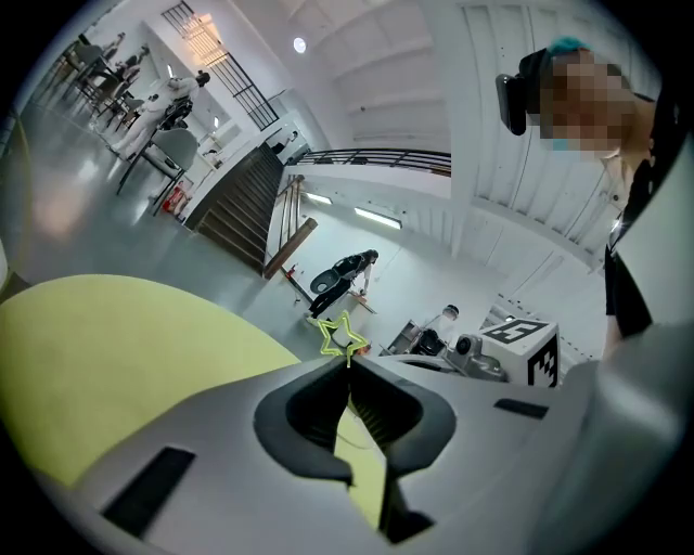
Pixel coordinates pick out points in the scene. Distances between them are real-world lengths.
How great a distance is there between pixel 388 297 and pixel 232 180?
2.924 meters

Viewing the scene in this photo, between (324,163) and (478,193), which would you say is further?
(324,163)

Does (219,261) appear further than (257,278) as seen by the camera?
No

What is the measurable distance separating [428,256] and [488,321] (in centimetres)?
254.8

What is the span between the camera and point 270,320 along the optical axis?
104.22 inches

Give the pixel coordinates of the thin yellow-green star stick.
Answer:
(341, 333)

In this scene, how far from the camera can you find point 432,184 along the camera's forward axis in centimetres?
188.3

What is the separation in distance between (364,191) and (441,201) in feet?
5.827

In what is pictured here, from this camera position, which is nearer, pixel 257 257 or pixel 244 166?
pixel 244 166

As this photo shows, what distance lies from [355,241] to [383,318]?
6.209ft

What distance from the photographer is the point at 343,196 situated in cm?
396.7

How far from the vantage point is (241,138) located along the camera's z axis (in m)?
2.599

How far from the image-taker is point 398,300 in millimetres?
2740

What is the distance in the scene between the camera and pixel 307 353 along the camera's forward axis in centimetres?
238.1

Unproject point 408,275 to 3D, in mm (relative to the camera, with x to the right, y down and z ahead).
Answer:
(1099, -13, 2867)

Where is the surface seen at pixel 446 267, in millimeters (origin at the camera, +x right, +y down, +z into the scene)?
(1730, -165, 2623)

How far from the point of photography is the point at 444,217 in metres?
2.276

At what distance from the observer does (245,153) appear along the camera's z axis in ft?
4.962
